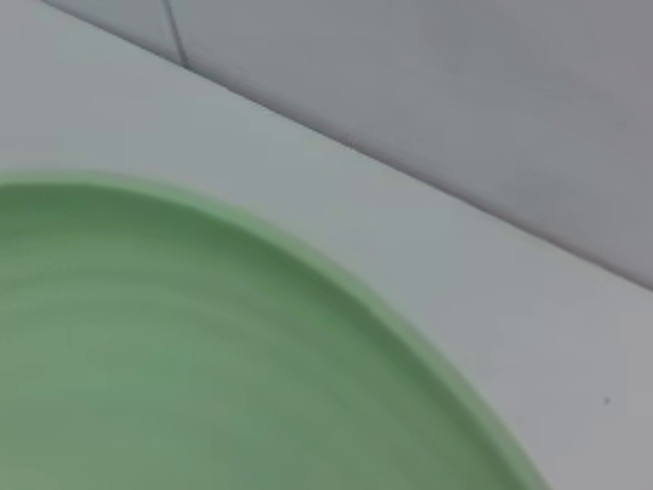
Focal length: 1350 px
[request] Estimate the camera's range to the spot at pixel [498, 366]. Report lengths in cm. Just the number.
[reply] 47.9
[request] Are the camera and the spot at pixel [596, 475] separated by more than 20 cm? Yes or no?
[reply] Yes
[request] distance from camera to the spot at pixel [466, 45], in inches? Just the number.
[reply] 18.8
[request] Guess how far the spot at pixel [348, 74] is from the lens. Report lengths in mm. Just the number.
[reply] 544
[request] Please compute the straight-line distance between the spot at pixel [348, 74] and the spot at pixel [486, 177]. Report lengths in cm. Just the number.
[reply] 7.1
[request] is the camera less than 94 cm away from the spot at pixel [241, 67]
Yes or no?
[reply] Yes
